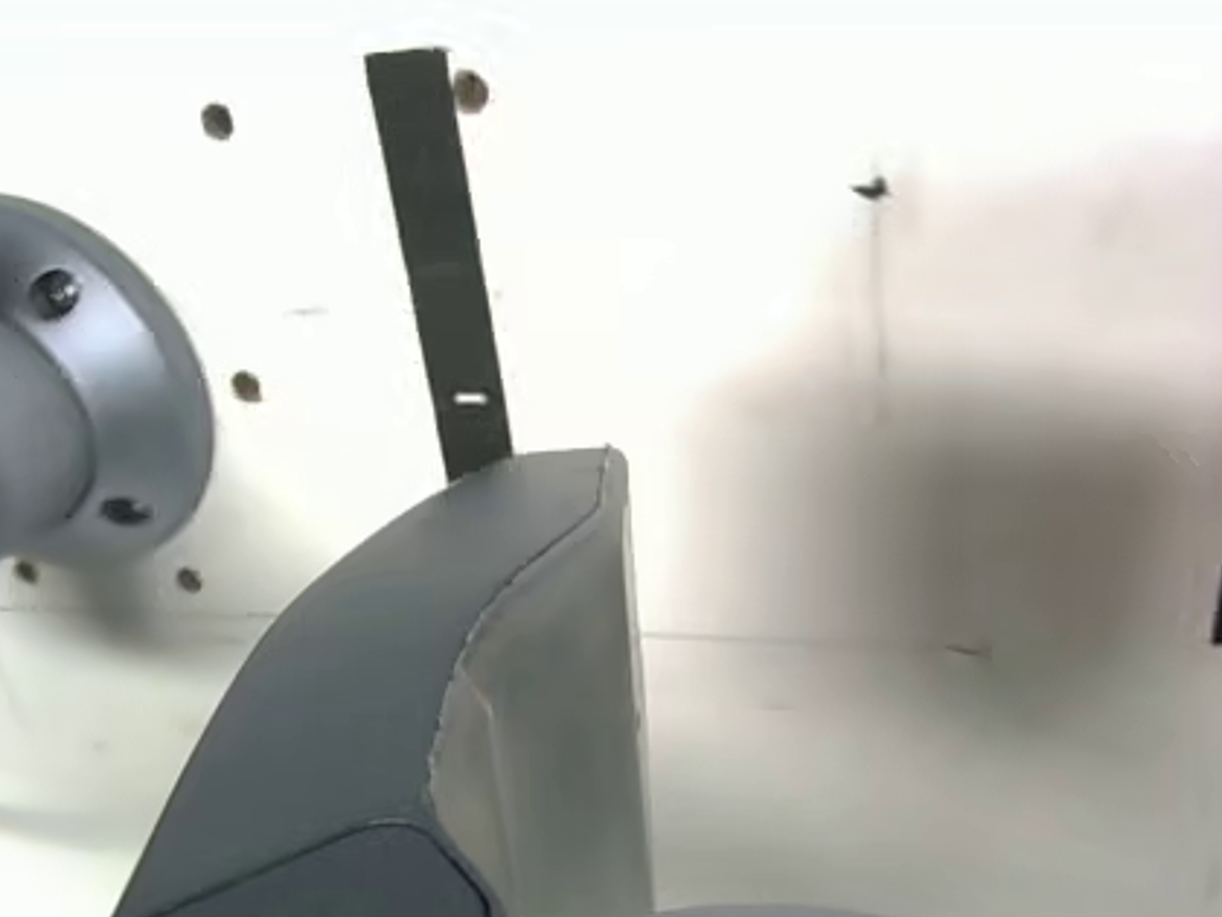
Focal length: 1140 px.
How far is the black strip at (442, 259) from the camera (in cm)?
28.5
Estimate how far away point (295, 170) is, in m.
0.269
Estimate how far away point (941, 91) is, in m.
0.229
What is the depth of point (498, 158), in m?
0.257
